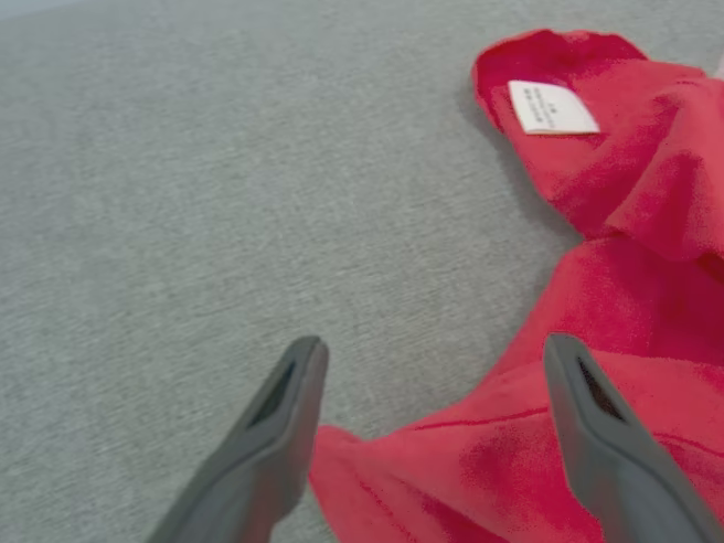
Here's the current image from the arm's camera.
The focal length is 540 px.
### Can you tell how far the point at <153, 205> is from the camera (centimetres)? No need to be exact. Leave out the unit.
21

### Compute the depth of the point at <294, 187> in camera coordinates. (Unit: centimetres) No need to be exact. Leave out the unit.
22

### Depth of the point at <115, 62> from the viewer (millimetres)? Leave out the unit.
268

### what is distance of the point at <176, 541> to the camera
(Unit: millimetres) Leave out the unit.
65

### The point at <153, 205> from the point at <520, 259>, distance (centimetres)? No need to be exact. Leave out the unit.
14

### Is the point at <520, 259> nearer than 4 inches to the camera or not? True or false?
False

